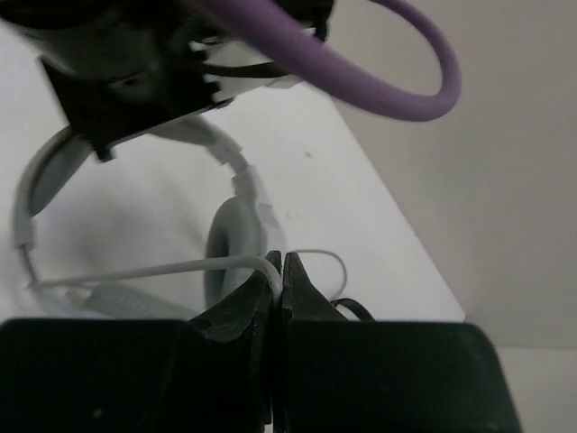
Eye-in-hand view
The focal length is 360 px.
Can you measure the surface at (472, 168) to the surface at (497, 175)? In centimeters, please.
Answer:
About 4.0cm.
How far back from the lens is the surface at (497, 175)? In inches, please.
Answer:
About 23.6in.
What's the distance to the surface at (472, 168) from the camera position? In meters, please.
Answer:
About 0.618m.
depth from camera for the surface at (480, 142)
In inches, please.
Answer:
About 23.0in.
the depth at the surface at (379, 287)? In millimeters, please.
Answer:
About 655mm.
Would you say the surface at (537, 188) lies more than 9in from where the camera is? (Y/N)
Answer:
Y.
